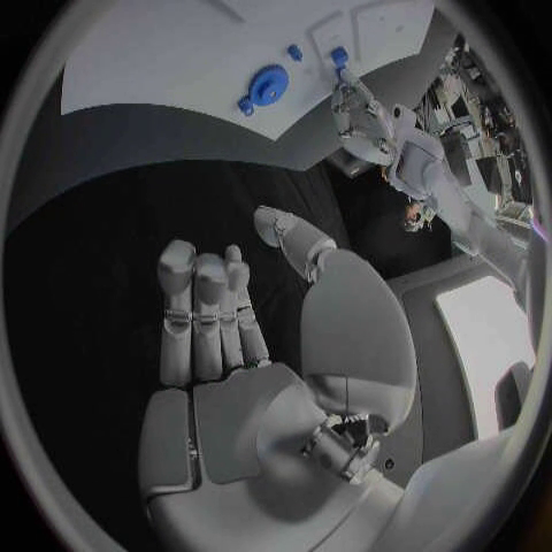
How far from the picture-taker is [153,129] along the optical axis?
133 mm

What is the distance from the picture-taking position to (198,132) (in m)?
0.193

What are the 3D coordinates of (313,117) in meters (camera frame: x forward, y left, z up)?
(0.307, -0.105, 0.321)

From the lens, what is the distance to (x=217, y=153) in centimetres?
28.0

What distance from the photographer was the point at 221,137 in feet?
0.779

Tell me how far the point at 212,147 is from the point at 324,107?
27.8 cm

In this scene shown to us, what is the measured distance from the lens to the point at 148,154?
0.532 feet

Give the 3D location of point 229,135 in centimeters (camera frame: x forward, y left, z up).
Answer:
(24.4, 8.2, 21.6)

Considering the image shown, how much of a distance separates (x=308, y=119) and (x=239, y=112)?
0.205 m

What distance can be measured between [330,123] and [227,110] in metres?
0.354

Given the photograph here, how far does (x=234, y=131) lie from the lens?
0.241 m

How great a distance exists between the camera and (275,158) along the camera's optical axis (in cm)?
46.1

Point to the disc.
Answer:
(268, 84)

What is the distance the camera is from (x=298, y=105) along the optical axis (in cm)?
23.9
